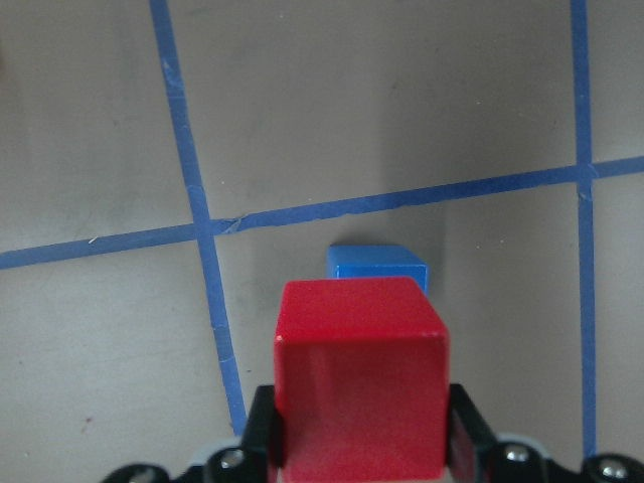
### Depth reading at the red block at (x=361, y=375)?
around 5.3 inches

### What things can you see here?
Two blocks, gripper fingers, tape lines, grey surface

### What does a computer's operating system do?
It manages the computer's hardware and lets other programs run on it.

### Could you estimate how far point (x=525, y=185) is from the camera?
around 11.3 inches

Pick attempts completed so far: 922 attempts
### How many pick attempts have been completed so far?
So far, 922 pick attempts have been completed.

### For this image, is point (x=121, y=179) less than 20 inches away from the camera? (Y/N)
Y

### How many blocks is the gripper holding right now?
One

### What's the z-distance of the blue block at (x=379, y=266) from the camera?
around 9.5 inches

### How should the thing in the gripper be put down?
Lower it gently, then release

